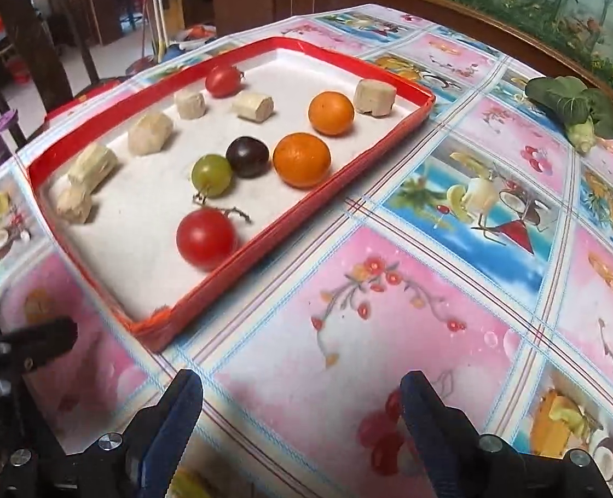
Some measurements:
Prompt: Estimate, in the real 3D scene, the distance from the red-rimmed white tray @ 218,281 to the dark plum @ 248,156.
Options: 7 inches | 4 inches
Response: 4 inches

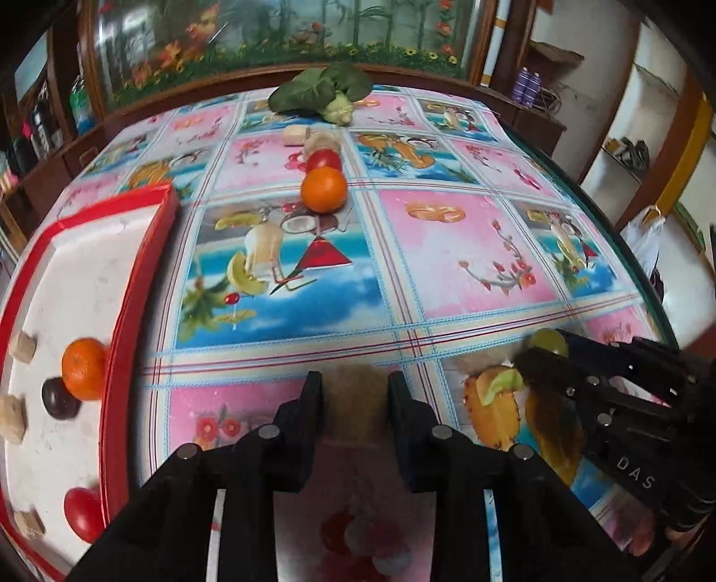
Prompt: Estimate, in the real 3D scene, the distance from the leafy green vegetable @ 322,92 to pixel 454,305.
Options: 12 inches | 26 inches | 56 inches | 122 inches
Response: 12 inches

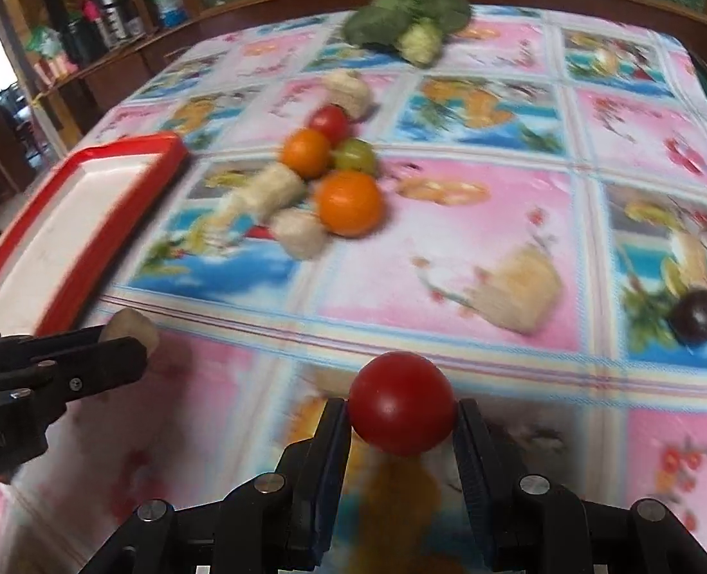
Prompt: Estimate, in the real 3D scene, the distance from the leafy greens @ 410,15 to pixel 60,352.
Options: 29 inches | 15 inches
Response: 15 inches

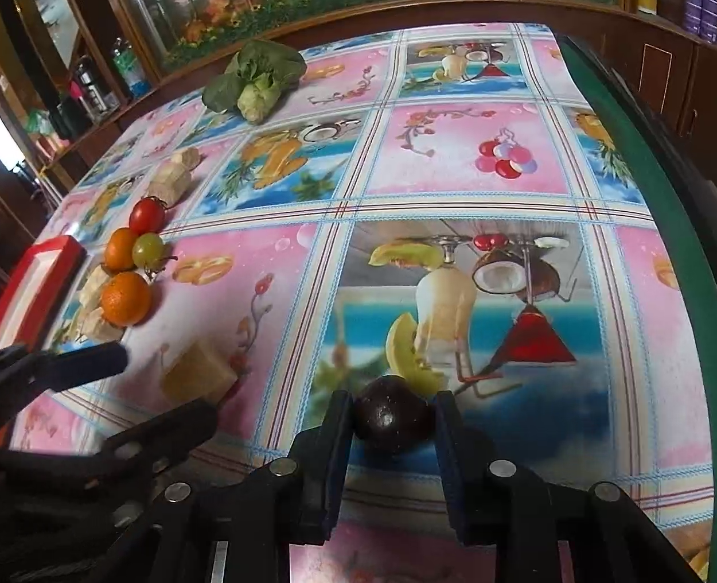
Prompt: Estimate, in the real 3D scene, the distance from pixel 145,289 to pixel 180,83.
Options: 23 inches | 85 inches | 55 inches | 35 inches
Response: 55 inches

